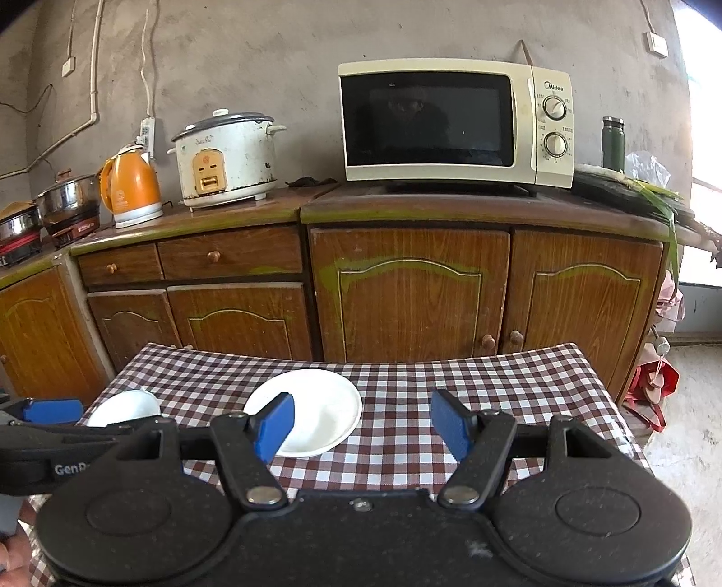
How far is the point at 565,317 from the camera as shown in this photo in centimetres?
59.1

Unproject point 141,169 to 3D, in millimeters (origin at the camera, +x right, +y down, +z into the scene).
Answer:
(-639, -426, 749)

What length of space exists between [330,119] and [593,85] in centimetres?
89.6

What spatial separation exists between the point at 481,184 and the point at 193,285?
26.54 inches

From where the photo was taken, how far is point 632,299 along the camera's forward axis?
1.776 ft

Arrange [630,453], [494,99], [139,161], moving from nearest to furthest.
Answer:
[630,453] < [494,99] < [139,161]

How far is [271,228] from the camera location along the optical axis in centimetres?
62.0

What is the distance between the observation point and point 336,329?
2.263 ft

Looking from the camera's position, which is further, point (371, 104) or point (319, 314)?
point (319, 314)

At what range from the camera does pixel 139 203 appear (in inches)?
30.19

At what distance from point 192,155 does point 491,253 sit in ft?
2.29

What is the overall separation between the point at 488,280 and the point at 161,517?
614mm

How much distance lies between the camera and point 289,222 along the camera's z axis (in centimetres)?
61.0

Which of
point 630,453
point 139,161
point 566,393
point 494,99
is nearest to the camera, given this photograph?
point 630,453

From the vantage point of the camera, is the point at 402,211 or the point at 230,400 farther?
the point at 402,211

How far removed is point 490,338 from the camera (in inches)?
24.45

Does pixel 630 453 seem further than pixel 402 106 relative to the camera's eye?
No

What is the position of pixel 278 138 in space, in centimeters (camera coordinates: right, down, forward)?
(-27.8, -58.5, 97.1)

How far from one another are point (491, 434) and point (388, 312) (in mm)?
575

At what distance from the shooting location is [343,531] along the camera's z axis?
1.87 inches

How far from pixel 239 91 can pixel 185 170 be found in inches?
18.10

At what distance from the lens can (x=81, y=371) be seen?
820 mm

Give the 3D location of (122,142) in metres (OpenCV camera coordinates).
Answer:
(-1.024, -0.741, 1.013)
